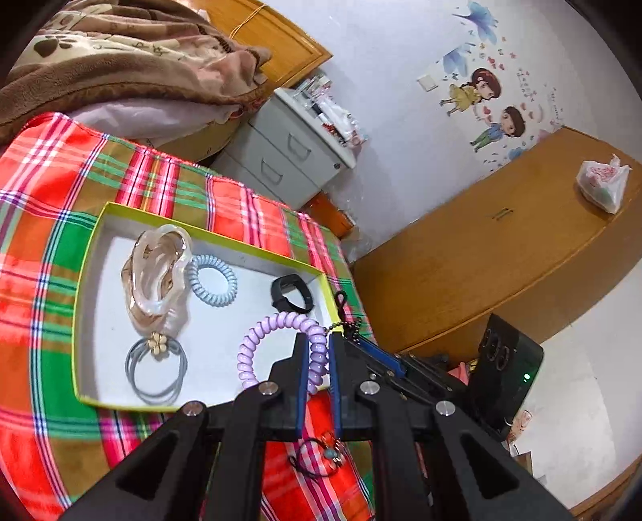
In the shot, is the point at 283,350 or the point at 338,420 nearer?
the point at 338,420

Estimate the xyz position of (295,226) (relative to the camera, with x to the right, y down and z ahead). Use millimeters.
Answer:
(-37, -83, 409)

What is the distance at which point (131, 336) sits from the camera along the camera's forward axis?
0.464 feet

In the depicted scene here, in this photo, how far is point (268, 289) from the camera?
288mm

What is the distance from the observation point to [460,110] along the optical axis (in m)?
0.958

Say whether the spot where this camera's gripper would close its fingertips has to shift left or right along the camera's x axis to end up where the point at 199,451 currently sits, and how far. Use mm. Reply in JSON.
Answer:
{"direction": "left", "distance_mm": 33}

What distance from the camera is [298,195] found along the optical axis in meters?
0.920

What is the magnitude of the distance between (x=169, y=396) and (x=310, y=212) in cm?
112.6

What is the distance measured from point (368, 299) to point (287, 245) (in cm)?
102.1

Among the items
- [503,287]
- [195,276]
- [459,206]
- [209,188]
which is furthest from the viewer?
[459,206]

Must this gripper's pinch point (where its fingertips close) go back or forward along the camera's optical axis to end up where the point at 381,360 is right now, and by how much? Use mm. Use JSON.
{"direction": "forward", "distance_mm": 72}

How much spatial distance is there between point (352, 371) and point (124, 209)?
20.5 cm

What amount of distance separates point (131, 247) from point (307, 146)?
30.17 inches

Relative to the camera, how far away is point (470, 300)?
2.707 ft

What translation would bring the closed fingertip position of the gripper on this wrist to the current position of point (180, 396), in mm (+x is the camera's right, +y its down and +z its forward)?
(-103, 56, 19)

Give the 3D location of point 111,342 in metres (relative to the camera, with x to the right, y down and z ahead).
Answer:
(-0.148, 0.048, 0.126)

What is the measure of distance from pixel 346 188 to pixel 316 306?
42.88 inches

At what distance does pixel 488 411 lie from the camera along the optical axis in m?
0.122

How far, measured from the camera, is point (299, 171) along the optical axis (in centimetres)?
85.6

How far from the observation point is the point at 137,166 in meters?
0.204

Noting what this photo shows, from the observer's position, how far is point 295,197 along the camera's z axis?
926 millimetres

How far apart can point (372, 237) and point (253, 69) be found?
1208 millimetres

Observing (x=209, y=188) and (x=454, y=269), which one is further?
(x=454, y=269)

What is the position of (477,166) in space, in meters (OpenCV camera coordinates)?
(0.963, -0.654, 1.148)

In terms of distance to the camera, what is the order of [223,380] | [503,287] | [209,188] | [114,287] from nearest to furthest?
[114,287] < [223,380] < [209,188] < [503,287]

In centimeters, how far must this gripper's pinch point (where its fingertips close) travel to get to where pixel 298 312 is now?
15.6

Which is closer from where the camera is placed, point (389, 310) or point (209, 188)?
point (209, 188)
